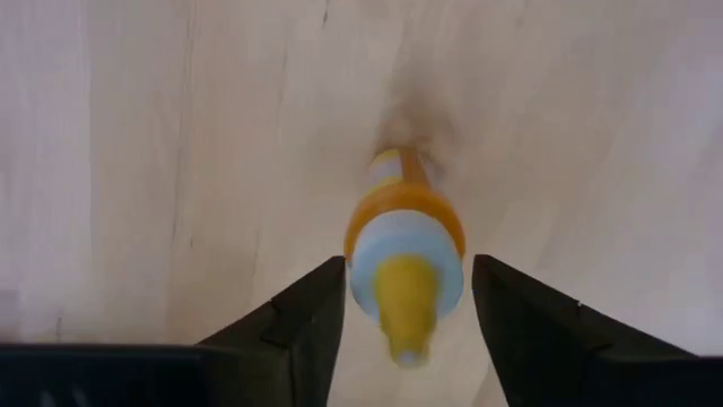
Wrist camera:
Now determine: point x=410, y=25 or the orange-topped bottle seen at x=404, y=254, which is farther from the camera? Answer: point x=410, y=25
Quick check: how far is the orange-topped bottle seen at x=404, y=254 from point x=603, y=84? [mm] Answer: 136 mm
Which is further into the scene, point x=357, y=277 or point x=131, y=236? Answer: point x=131, y=236
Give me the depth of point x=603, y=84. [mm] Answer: 157 mm
